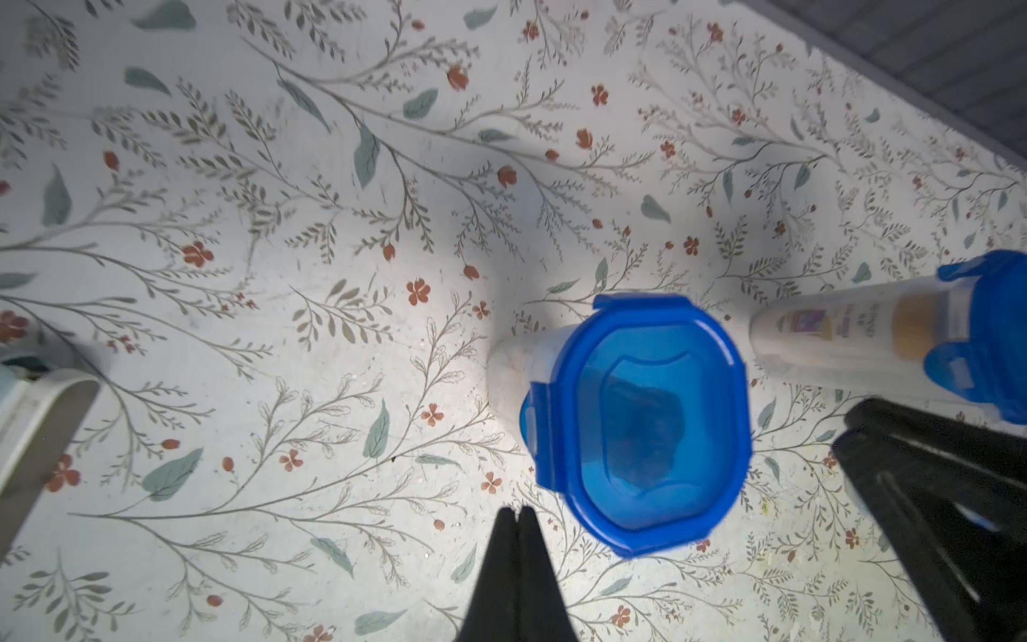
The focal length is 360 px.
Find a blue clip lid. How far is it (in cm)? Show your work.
Pixel: (636, 422)
Edge pixels: (577, 518), (719, 327)
Span in pixels = √((719 − 577)² + (518 − 327)²) = 238 px
True span ≈ 8.1 cm
Depth = focal length × true span ÷ span in pixels = 360 × 8.1 ÷ 238 = 12.3 cm
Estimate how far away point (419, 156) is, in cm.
25.1
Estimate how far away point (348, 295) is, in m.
0.234
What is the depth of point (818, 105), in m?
0.366
